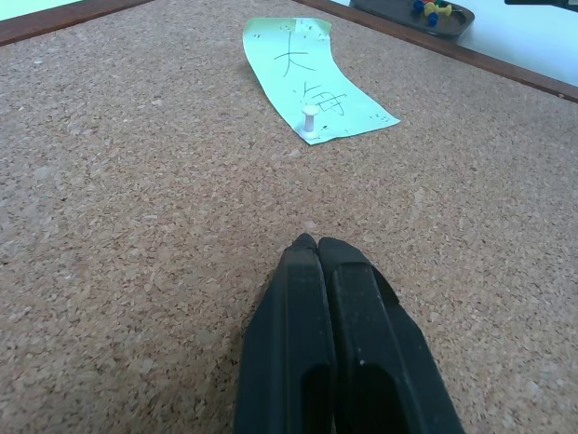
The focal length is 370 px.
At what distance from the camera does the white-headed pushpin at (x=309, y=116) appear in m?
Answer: Estimated at 0.147 meters.
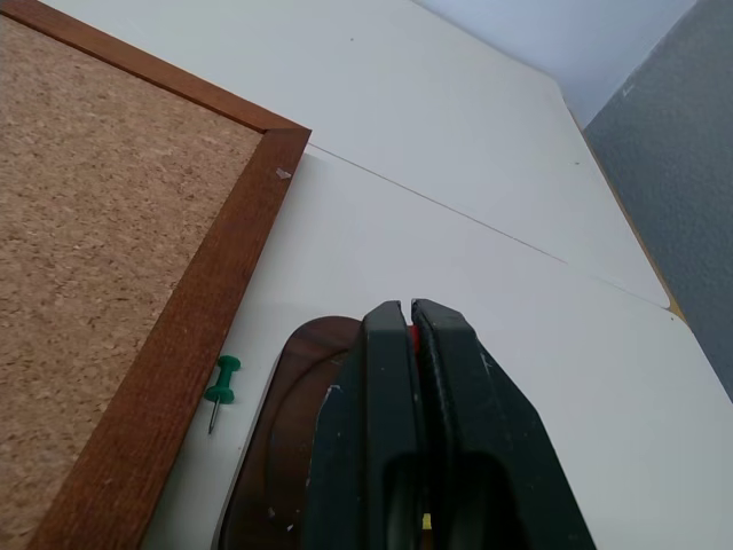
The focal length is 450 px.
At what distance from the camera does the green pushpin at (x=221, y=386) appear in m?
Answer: Estimated at 0.124 meters.
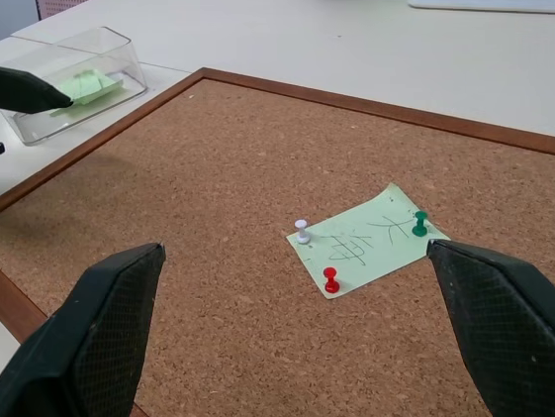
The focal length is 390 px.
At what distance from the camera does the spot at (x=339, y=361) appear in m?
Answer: Estimated at 0.170 meters.
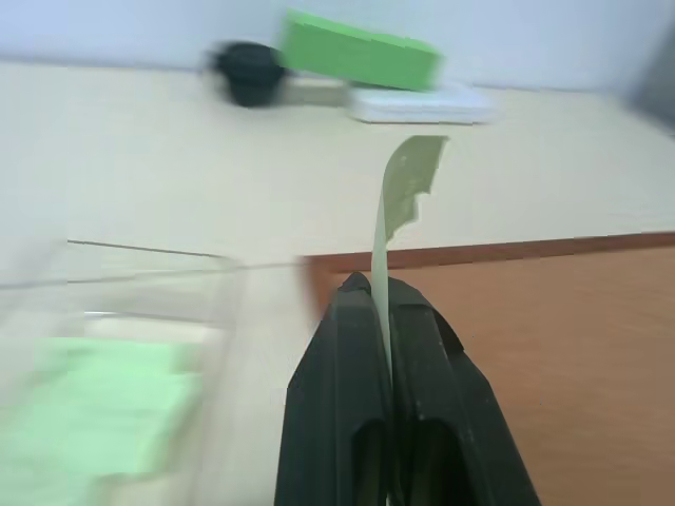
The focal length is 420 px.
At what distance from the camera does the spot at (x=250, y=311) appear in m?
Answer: Estimated at 0.241 meters.
